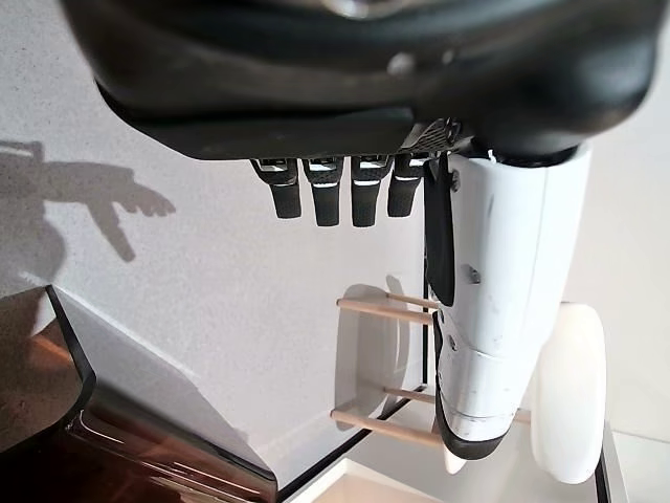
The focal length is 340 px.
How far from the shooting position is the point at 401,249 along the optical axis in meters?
1.389

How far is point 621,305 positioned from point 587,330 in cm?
49.9

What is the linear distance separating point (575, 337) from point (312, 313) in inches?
27.14

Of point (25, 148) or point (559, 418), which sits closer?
point (25, 148)

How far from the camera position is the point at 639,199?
1.121 metres

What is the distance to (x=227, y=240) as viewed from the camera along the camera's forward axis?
738 millimetres

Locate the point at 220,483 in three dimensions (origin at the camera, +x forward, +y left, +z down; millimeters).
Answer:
(374, 137, 263)

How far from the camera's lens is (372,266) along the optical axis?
3.978ft

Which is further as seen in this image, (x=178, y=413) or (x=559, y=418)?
(x=559, y=418)

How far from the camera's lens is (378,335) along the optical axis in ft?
4.112

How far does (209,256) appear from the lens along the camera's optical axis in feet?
2.310

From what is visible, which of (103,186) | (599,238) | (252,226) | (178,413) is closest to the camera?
(178,413)

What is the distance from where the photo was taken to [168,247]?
0.635m

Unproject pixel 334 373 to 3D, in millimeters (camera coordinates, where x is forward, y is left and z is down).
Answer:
(1048, 31, 395)

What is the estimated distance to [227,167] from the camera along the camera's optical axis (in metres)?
0.733

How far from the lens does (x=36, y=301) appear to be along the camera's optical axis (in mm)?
486

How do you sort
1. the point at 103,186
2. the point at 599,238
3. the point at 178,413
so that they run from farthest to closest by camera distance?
the point at 599,238 > the point at 103,186 > the point at 178,413

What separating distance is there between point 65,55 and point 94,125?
0.341ft

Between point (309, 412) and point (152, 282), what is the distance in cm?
58.6

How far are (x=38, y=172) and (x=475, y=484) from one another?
1.184 m

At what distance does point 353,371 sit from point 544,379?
0.558 meters

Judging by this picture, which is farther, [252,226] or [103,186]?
[252,226]

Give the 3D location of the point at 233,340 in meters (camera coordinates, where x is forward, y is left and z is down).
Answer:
(0.757, 0.247, 0.210)
